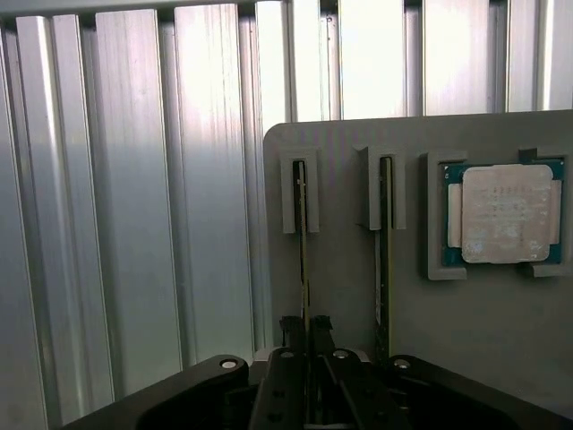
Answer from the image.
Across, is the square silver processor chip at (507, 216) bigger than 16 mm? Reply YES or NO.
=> YES.
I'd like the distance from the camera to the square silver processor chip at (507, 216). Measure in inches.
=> 6.0 in.
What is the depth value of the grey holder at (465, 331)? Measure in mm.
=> 171 mm.
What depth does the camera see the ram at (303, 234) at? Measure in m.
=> 0.147 m.
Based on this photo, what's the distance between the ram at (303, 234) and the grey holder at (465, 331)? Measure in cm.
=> 9.7 cm.
